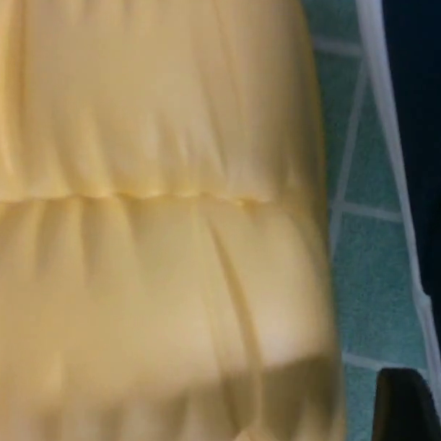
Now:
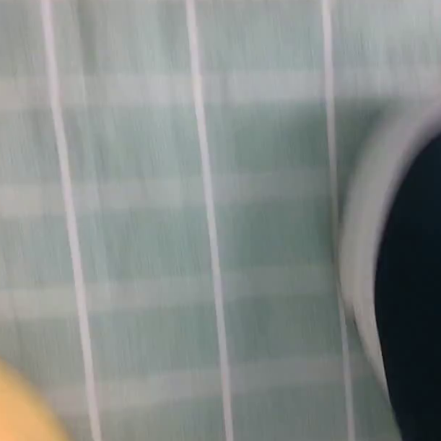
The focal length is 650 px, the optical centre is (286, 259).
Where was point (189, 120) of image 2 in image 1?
out of view
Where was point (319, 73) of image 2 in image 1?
out of view
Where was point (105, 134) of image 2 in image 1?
out of view
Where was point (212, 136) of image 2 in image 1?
out of view
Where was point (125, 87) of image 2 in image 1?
out of view
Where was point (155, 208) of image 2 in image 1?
out of view
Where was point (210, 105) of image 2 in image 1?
out of view
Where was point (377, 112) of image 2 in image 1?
out of view
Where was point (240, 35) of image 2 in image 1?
out of view
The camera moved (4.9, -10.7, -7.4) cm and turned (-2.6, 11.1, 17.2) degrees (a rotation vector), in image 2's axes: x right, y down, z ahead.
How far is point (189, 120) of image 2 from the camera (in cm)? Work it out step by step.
Match in image 1: out of view, so can't triangulate
Depth by eye ≈ 23.2 cm
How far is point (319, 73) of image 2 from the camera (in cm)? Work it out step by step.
Match in image 1: out of view, so can't triangulate
Depth by eye ≈ 23.9 cm
